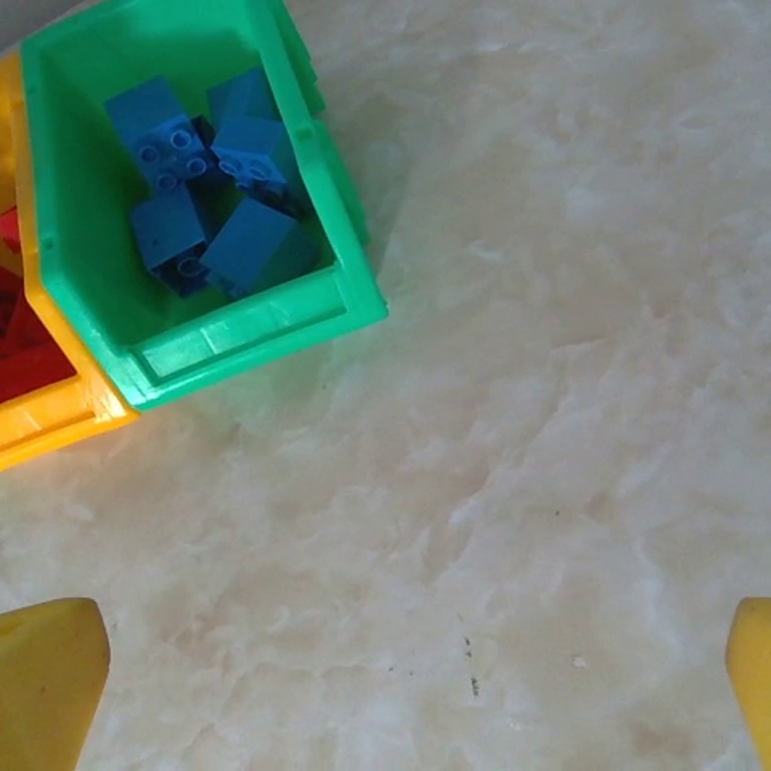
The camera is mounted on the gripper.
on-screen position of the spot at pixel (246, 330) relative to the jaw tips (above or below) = above
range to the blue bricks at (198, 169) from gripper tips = 10.8 inches
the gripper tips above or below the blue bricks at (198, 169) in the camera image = below
